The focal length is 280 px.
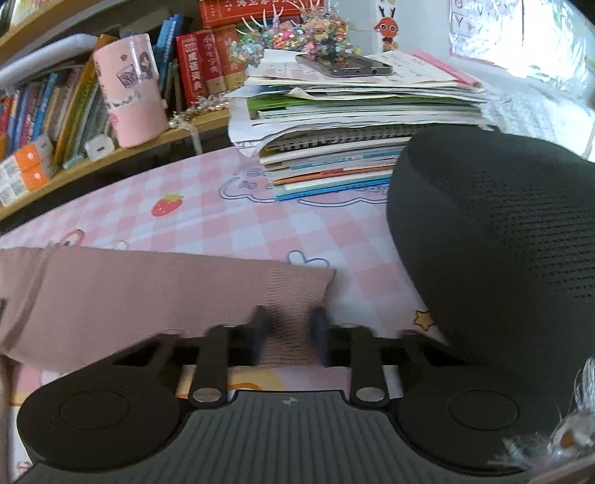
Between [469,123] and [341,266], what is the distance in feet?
0.64

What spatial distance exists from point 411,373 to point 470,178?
0.453 feet

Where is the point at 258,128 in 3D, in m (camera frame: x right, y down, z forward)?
(-0.025, -0.099, 0.215)

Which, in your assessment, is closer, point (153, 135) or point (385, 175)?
point (385, 175)

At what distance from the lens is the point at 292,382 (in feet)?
0.47

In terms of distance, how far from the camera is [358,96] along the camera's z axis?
0.697ft

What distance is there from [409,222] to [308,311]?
94 millimetres

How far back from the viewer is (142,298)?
19.6 cm

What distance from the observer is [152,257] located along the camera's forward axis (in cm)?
22.8

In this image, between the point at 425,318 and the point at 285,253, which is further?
the point at 285,253

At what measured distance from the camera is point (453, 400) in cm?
4.8

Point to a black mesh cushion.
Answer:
[502, 242]

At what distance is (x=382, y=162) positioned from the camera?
0.812ft

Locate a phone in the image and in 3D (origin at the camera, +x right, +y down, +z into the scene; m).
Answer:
[344,67], at (0.059, -0.187, 0.241)

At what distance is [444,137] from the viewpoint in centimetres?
18.3

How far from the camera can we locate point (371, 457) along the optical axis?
3.8cm

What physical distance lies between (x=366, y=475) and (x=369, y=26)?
1.596 ft

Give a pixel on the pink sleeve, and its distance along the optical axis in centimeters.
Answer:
(149, 294), 19.8 centimeters

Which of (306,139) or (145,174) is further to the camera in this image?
(145,174)

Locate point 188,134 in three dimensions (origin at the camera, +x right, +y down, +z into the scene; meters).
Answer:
(-0.149, -0.169, 0.372)
